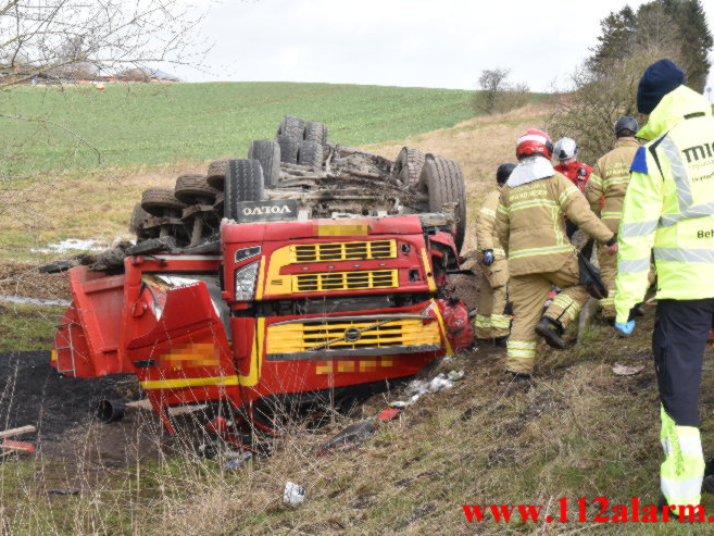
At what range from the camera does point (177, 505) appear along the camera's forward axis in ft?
15.2

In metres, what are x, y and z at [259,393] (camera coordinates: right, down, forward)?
(-0.71, 0.90, 6.42)

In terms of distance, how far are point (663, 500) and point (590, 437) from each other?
0.89 metres

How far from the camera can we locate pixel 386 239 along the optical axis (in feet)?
22.2

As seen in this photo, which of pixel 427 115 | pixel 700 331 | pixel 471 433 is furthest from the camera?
pixel 427 115

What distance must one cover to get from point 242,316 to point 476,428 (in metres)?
2.16

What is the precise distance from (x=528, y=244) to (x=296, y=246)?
1.79 metres

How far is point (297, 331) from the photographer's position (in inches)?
254

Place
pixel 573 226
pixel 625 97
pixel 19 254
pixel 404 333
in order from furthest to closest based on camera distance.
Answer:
pixel 625 97 > pixel 19 254 > pixel 573 226 > pixel 404 333

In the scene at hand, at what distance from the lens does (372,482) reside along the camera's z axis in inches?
186

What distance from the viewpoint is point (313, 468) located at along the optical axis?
199 inches

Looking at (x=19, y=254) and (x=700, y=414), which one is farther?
(x=19, y=254)

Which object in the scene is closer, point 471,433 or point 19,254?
point 471,433

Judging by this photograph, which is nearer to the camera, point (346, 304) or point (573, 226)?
point (346, 304)

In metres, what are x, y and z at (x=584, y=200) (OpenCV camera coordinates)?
(1.48, -0.44, 5.75)

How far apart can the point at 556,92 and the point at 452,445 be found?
19710mm

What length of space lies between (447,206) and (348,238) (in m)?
1.60

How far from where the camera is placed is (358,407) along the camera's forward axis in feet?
22.2

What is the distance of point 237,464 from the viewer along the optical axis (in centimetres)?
557

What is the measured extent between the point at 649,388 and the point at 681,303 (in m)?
1.67

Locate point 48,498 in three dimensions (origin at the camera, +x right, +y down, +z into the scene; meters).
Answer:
(-1.79, 1.34, 5.16)

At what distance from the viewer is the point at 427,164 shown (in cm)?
908

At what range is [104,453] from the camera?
22.9 ft
